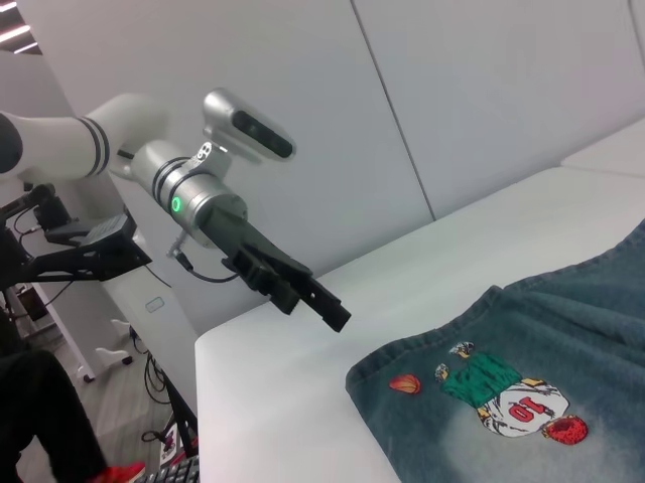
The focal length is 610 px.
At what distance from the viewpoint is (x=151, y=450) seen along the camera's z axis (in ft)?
6.769

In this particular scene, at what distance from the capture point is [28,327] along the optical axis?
12.208 feet

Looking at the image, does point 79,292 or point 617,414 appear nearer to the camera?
point 617,414

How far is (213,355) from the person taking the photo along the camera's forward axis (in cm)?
79.5

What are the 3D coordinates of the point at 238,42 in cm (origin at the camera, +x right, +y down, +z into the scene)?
(-12.0, -26.4, 80.8)

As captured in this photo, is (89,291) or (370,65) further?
(89,291)

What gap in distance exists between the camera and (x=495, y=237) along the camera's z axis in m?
0.766

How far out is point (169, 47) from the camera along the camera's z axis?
2.594ft

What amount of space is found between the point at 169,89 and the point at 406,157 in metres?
0.346

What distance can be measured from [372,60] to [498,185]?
0.275 m

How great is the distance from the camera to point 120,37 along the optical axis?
776mm

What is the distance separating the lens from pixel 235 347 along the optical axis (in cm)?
78.5

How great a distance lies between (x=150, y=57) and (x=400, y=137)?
0.358 m

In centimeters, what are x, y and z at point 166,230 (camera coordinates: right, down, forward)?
(-22.8, -1.7, 85.7)

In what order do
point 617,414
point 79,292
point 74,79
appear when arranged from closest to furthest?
point 617,414
point 74,79
point 79,292

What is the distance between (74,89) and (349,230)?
1.367 feet

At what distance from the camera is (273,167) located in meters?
0.863

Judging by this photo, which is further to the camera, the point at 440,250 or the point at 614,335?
the point at 440,250

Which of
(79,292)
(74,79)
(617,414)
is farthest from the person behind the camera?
(79,292)

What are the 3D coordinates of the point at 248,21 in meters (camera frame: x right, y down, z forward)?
(-0.106, -0.290, 0.803)

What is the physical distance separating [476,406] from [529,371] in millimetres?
51

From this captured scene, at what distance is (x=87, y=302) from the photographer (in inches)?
125.55

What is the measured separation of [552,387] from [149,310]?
1475 millimetres
